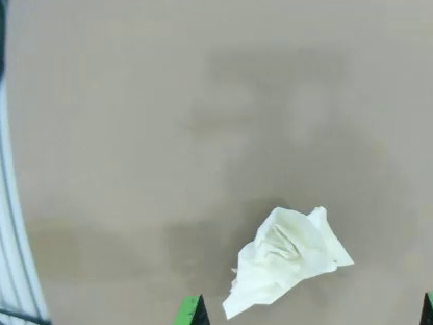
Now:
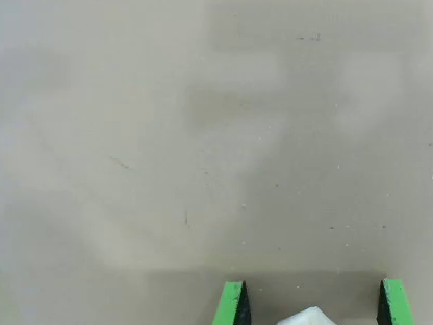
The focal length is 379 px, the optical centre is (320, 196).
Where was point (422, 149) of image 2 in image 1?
[379, 114]
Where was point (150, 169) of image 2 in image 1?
[205, 129]
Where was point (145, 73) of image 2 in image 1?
[205, 68]
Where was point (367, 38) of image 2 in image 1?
[343, 48]
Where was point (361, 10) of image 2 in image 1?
[339, 32]
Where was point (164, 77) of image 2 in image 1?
[218, 70]
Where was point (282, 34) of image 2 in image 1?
[292, 46]
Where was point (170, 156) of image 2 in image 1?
[220, 121]
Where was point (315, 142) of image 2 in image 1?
[313, 110]
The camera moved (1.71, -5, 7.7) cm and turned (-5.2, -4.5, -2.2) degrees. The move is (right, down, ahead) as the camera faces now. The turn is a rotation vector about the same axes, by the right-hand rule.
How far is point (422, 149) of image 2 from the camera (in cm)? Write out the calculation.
Match in image 1: (379, 114)
Lens distortion: small
With the camera's turn undone = (379, 114) rotated by (5.2, 4.5, 2.2) degrees = (416, 79)
Shift in y = 79 − 149 = -70 px
Pixels from centre = 79 − 196 = -117 px
Depth = (focal length × move down − pixels from centre × move ahead) / shift = (379 × (-5) − (-117) × 7.7) / (-70) = (-1895 − (-900.9)) / (-70) = -994.1 / (-70) = 14.2 cm
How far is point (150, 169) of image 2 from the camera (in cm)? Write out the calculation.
Match in image 1: (205, 129)
Lens distortion: too large to triangulate
Depth by eye ≈ 13.5 cm
